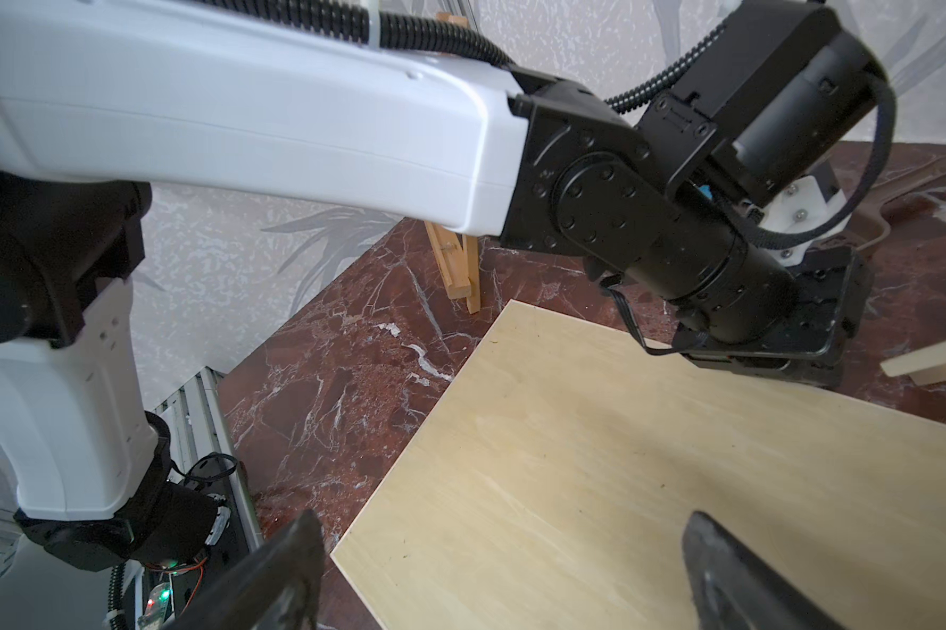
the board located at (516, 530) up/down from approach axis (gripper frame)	down by 169 millimetres
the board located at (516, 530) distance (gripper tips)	205 millimetres
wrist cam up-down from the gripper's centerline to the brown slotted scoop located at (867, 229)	up by 16 millimetres
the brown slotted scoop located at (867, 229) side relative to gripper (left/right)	right
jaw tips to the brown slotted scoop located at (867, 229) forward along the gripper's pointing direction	254 millimetres
